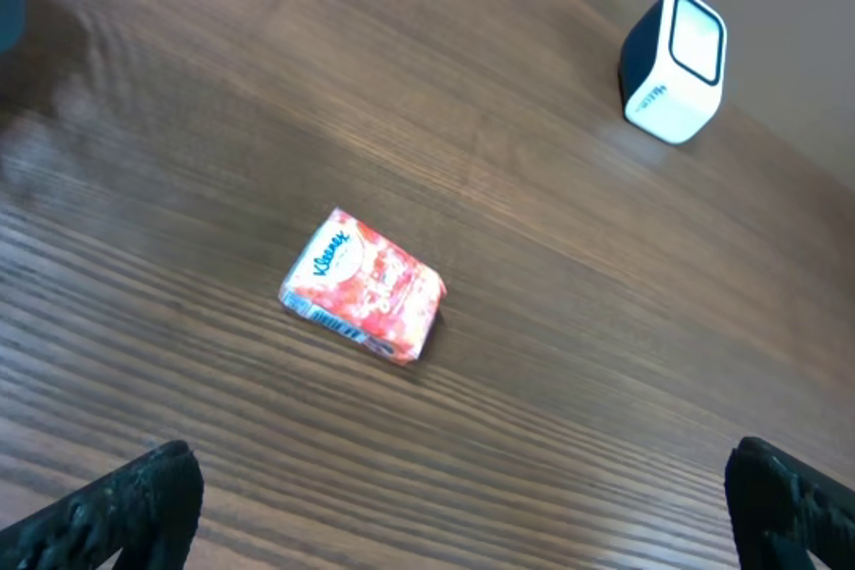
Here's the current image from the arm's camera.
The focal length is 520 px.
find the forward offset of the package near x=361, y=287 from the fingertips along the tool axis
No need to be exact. About 6 inches.
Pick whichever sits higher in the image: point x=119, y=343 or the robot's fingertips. Point x=119, y=343 is higher in the image.
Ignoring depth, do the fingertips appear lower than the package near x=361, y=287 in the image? Yes.
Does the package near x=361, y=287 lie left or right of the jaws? From what I can see, left.
